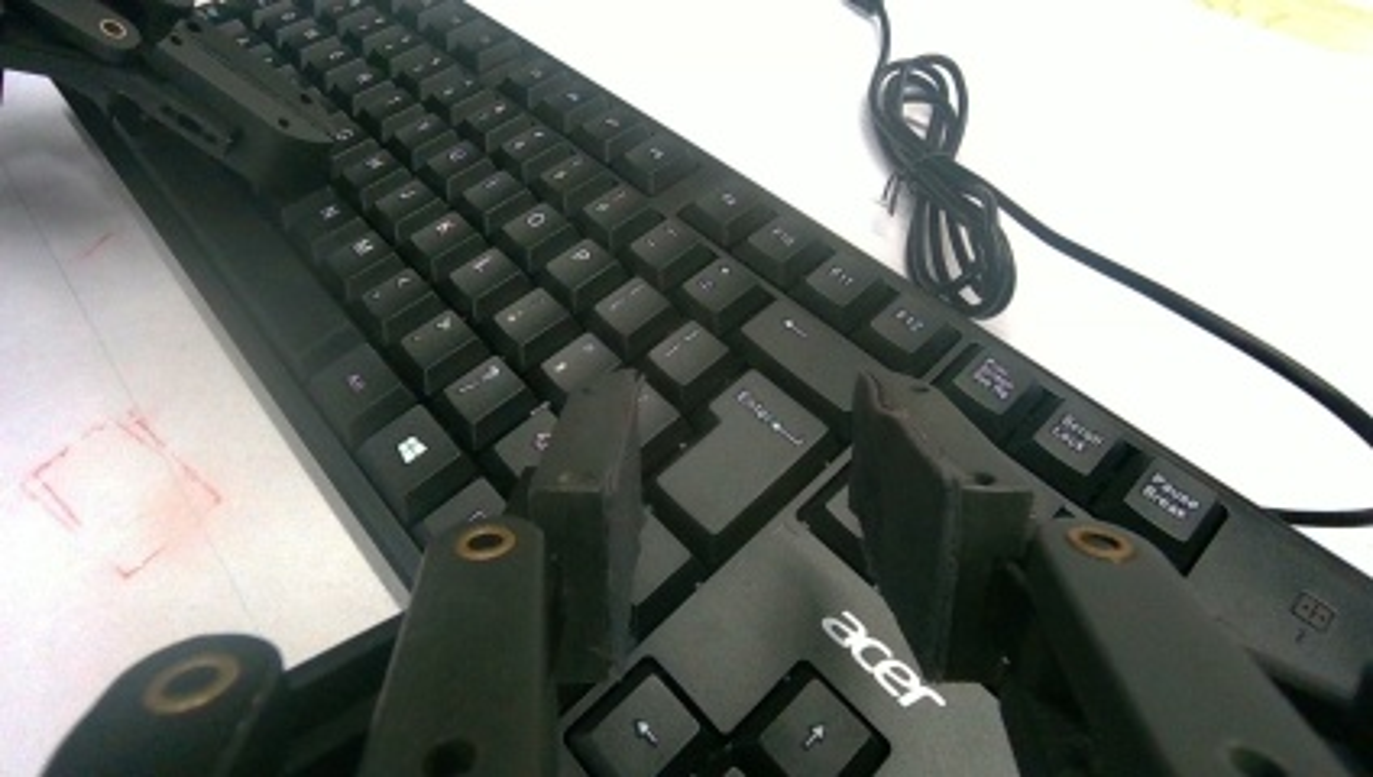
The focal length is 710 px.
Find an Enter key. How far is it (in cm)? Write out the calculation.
Position in the image: (723, 490)
Edges: (677, 525), (796, 406)
Size in the image = sqrt((796 - 677)^2 + (525 - 406)^2) = 168 px
True size: about 3.5 cm
Depth = focal length * true size / size in the image = 710 * 3.5 / 168 = 14.8 cm
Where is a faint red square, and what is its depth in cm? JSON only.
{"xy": [121, 493], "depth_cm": 16.0}
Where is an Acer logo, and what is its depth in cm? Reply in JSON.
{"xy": [895, 671], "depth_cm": 11.9}
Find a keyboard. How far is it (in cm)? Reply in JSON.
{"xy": [532, 247], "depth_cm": 17.4}
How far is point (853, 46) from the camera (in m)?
0.27
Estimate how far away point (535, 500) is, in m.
0.07
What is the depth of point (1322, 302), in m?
0.19
